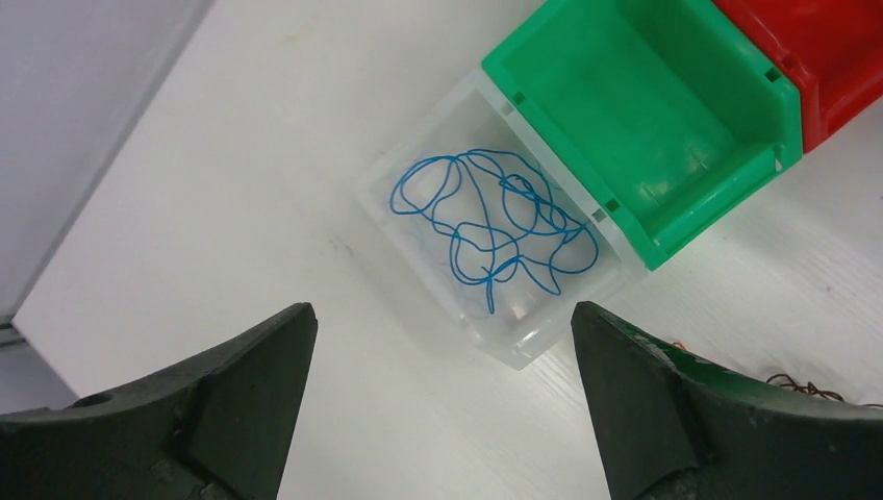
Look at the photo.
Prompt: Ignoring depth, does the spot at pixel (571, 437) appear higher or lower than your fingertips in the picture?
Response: lower

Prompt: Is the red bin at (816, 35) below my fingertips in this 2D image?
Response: no

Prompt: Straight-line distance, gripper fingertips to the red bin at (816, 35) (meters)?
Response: roughly 0.346m

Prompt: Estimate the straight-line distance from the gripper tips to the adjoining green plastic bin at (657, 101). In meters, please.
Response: roughly 0.276m

